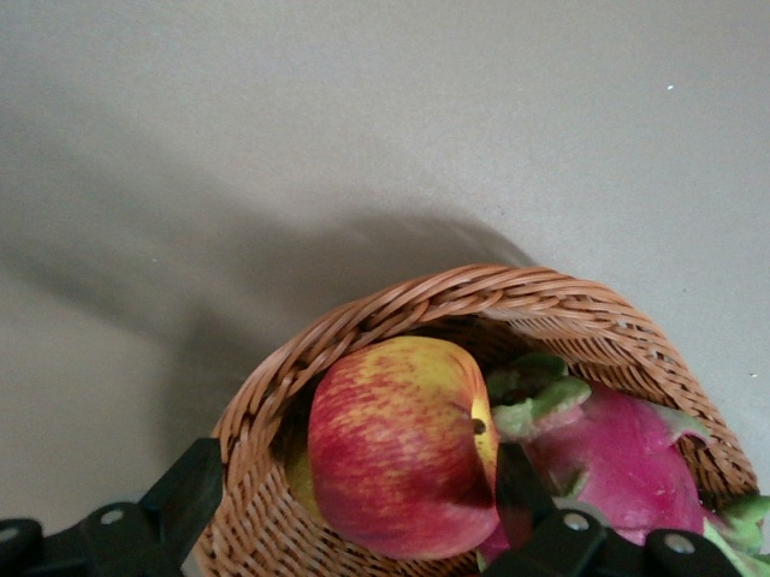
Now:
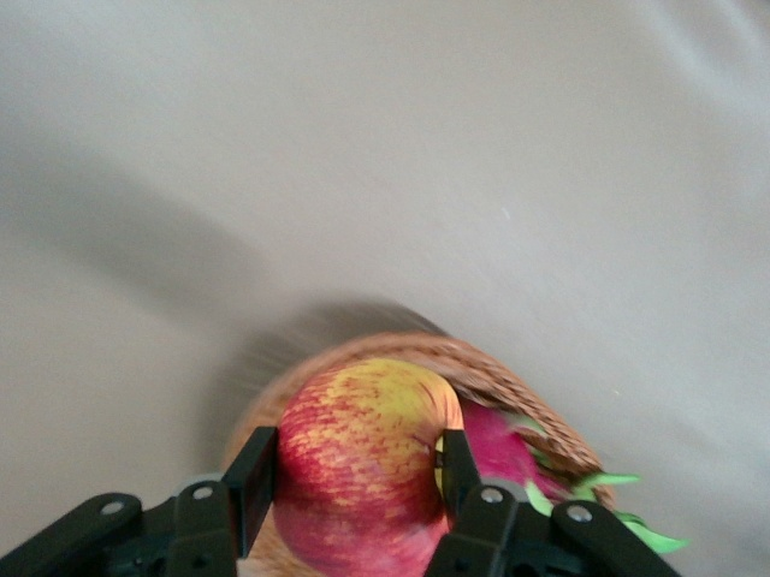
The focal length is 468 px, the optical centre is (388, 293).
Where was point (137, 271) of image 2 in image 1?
[44, 126]
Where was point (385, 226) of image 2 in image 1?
[478, 87]
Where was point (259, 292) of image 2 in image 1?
[260, 185]
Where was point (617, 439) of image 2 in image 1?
[741, 435]
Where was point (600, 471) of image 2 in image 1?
[757, 495]
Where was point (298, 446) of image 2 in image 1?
moved
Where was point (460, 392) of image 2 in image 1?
[576, 368]
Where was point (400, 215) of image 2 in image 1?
[504, 70]
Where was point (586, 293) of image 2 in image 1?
[753, 230]
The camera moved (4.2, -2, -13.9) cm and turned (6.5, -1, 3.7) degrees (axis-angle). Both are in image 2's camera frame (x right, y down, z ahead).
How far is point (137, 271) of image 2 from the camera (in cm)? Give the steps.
Match in image 1: (44, 126)
Lens distortion: small
Corrected for the turn = (44, 126) rotated by (-6.5, 1, -3.7) degrees = (59, 206)
Shift in x = 59 - 137 = -78 px
Pixels from centre = 59 - 388 = -329 px
Depth = (focal length × move right - pixels from centre × move ahead) / shift = (468 × 4.2 - (-329) × (-13.9)) / (-78) = (1965.6 - 4573.1) / (-78) = -2607.5 / (-78) = 33.4 cm
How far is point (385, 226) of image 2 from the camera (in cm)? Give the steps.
Match in image 1: (478, 87)
Lens distortion: small
Corrected for the turn = (478, 87) rotated by (-6.5, 1, -3.7) degrees = (471, 142)
Shift in x = 471 - 385 = 86 px
Pixels from centre = 471 - 388 = 83 px
Depth = (focal length × move right - pixels from centre × move ahead) / shift = (468 × 4.2 - 83 × (-13.9)) / 86 = (1965.6 - (-1153.7)) / 86 = 3119.3 / 86 = 36.3 cm
